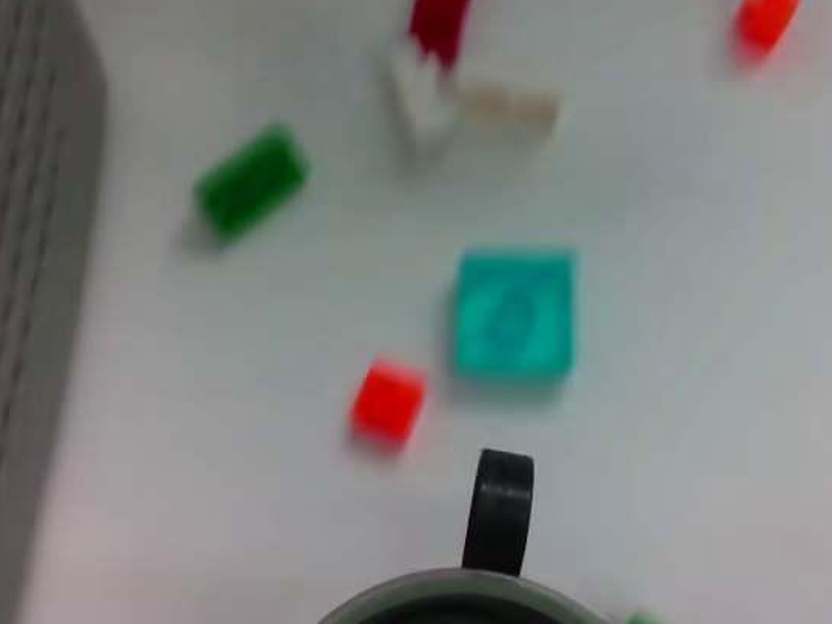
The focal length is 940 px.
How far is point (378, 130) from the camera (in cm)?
28.9
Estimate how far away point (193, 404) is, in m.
0.26
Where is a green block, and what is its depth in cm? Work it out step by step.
Position in the image: (251, 182)
Opposite edges: (203, 219), (300, 148)
Apparent size = √((300 − 203)² + (219 − 148)²) = 120 px
Physical size ≈ 3.7 cm
Distance from the camera = focal length × physical size ÷ apparent size = 940 × 3.7 ÷ 120 = 29.0 cm
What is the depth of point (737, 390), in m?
0.25
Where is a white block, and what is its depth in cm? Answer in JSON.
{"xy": [467, 114], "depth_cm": 29.5}
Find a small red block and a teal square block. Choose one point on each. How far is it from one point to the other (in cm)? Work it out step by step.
Small red block: pixel (390, 401), depth ≈ 25.8 cm
Teal square block: pixel (513, 318), depth ≈ 26.4 cm
Difference in the image plane ≈ 4.1 cm
Depth difference = 26.4 − 25.8 = 0.6 cm
Distance = √(difference in the image plane² + depth difference²) = √(4.1² + 0.6²) = 4.1 cm
